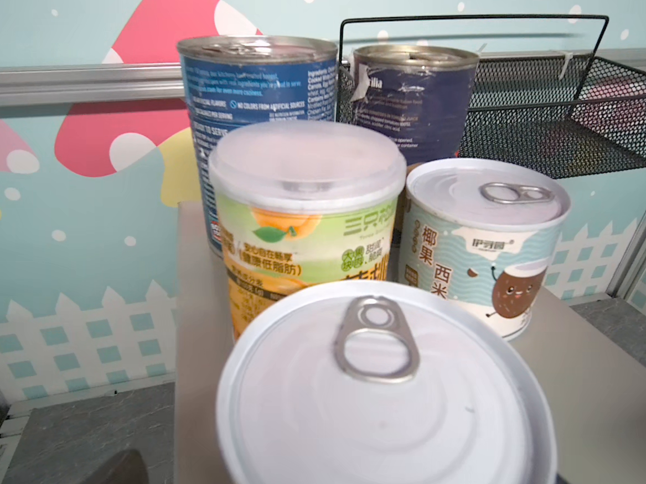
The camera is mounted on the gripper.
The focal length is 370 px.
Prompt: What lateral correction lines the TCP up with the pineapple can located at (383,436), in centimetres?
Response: About 1.3 centimetres to the right.

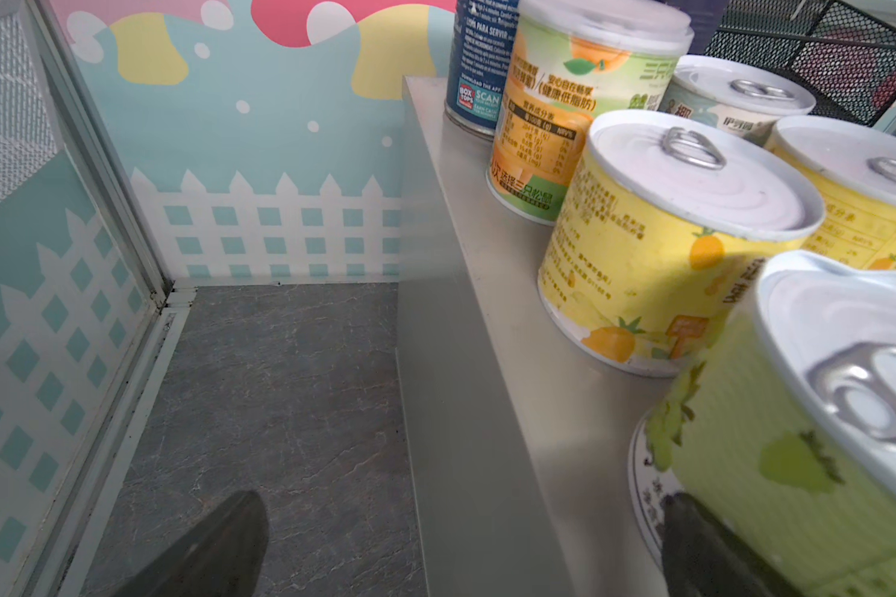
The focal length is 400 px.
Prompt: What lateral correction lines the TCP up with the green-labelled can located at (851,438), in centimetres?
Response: About 6.3 centimetres to the right.

